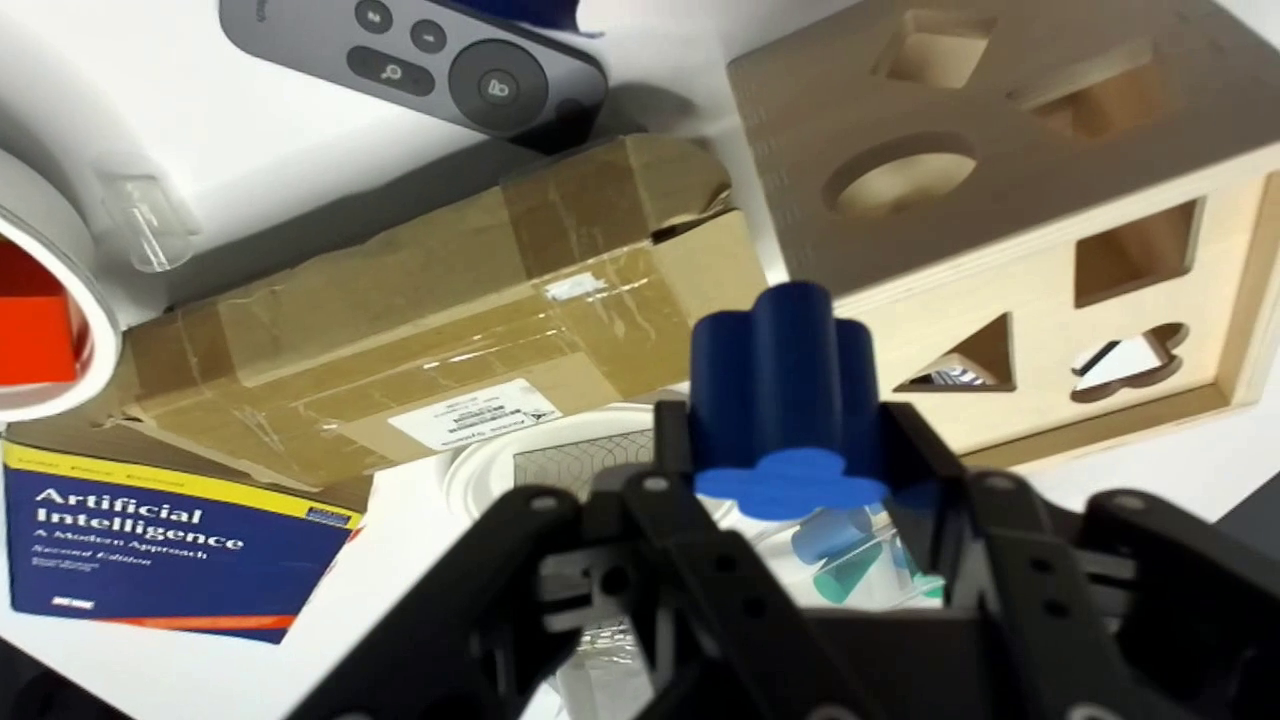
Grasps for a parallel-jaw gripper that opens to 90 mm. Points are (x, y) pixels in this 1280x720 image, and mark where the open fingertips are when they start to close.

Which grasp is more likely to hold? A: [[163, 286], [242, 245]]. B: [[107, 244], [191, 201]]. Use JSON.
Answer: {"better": "B", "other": "misses"}

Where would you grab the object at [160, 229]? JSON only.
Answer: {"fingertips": [[104, 230], [195, 213]]}

